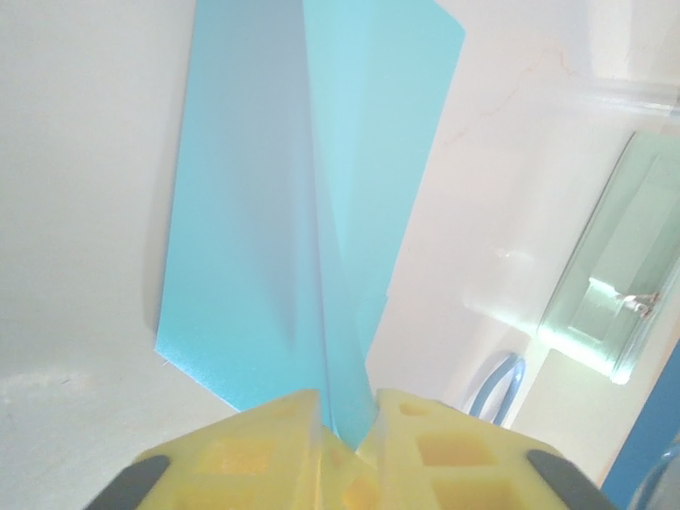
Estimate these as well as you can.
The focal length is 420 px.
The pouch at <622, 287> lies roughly 40.6 centimetres from the fingertips.
